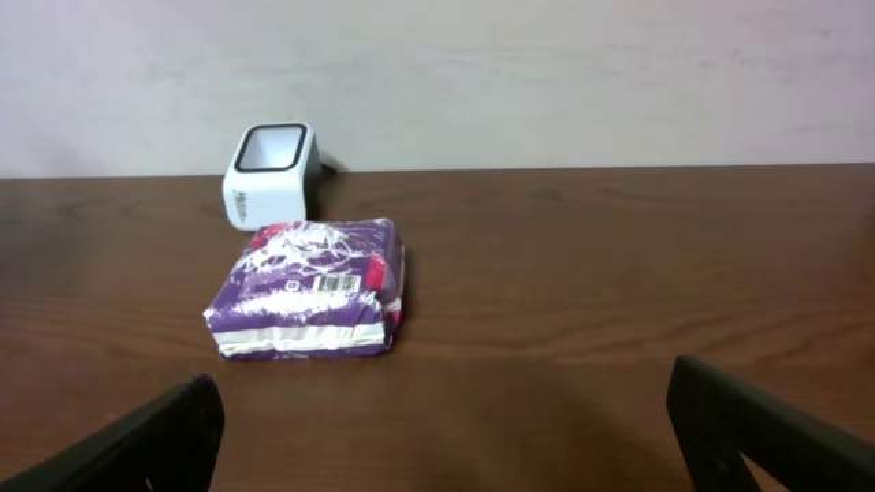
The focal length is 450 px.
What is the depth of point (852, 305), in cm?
34.9
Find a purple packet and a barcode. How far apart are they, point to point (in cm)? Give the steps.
Purple packet: pixel (305, 305), depth ≈ 30.0 cm
Barcode: pixel (330, 282), depth ≈ 31.1 cm
Gap in the image plane ≈ 2.0 cm
Depth gap = 31.1 - 30.0 = 1.1 cm
Total distance = sqrt(gap in the image plane^2 + depth gap^2) = sqrt(2.0^2 + 1.1^2) = 2.3 cm
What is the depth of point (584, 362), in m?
0.314
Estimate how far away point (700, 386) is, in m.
0.084
